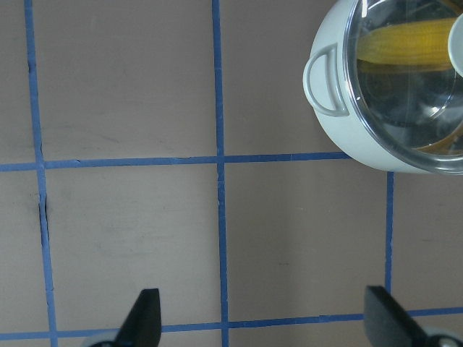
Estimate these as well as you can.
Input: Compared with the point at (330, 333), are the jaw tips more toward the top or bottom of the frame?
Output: top
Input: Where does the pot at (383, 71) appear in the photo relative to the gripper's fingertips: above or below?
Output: above
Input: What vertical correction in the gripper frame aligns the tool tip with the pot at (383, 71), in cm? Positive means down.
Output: -15.6
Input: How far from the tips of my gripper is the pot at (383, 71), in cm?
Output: 35.2
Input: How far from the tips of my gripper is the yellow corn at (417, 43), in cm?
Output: 34.5
